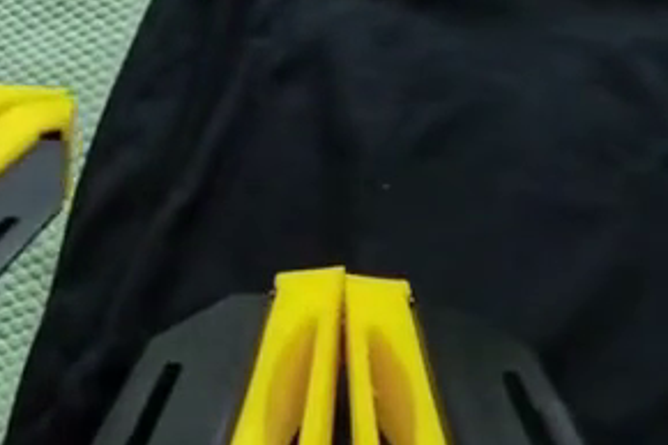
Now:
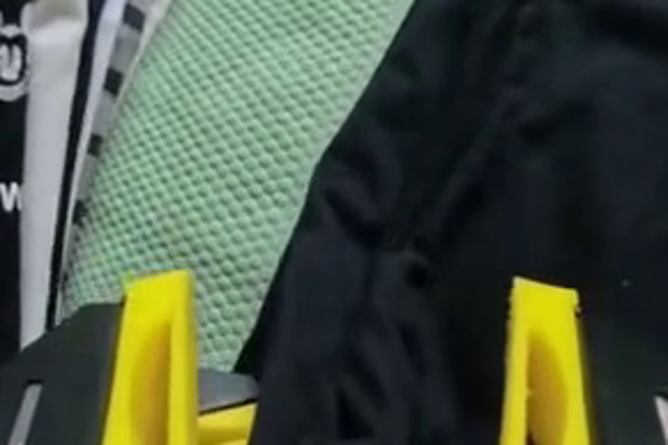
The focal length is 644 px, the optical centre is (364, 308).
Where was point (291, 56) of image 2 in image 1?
[49, 42]
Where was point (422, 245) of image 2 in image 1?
[189, 188]
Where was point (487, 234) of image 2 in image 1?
[248, 167]
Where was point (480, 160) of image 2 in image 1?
[235, 104]
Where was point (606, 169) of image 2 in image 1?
[350, 96]
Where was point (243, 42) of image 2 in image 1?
out of view
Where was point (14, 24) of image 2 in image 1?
out of view
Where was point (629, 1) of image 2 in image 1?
out of view
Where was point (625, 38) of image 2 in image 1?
out of view
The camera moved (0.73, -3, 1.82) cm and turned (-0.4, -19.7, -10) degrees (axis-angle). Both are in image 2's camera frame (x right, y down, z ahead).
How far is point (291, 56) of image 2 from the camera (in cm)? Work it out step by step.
Same point in image 1: (49, 42)
Lens distortion: too large to triangulate
Depth by eye ~ 30.1 cm
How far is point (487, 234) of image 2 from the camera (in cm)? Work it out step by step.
Same point in image 1: (248, 167)
Lens distortion: small
With the camera's turn undone = (248, 167) rotated by (0.4, 19.7, 10) degrees = (498, 163)
Disparity in y = 163 - 234 = -71 px
Pixels from centre = 163 - 308 = -145 px
Depth = (focal length * move down - pixels from centre * move ahead) / disparity = (644 * (-3) - (-145) * 1.82) / (-71) = (-1932 - (-263.9)) / (-71) = -1668.1 / (-71) = 23.5 cm
